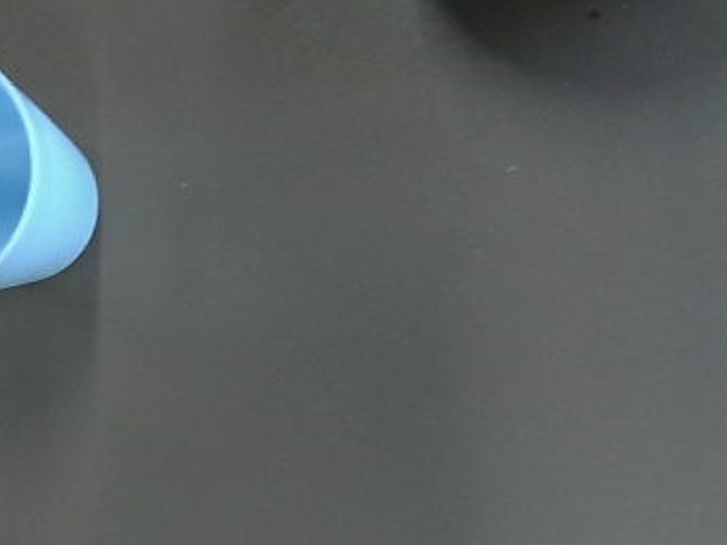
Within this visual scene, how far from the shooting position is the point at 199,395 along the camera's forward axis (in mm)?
337

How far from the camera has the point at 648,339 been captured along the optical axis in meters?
0.328

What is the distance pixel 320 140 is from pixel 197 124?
0.045 metres

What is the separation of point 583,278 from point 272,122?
0.389 feet

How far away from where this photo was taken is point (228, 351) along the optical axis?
0.337 m

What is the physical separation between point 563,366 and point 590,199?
5.6cm

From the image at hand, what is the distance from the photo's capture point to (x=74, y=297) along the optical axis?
34.2 cm

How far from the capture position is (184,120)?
13.49 inches

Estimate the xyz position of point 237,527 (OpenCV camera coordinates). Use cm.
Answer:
(-4.4, 8.9, 33.3)

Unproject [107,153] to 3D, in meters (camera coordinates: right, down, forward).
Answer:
(-0.093, -0.043, 0.344)

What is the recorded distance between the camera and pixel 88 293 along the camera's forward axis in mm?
342

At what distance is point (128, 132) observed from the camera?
1.128ft

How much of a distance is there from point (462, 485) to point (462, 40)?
0.151m

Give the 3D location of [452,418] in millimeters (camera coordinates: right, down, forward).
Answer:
(30, 49, 330)

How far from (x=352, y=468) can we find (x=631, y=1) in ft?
0.599

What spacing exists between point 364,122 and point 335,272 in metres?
0.053

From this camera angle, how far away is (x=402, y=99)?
1.108 ft

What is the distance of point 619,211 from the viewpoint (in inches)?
13.03
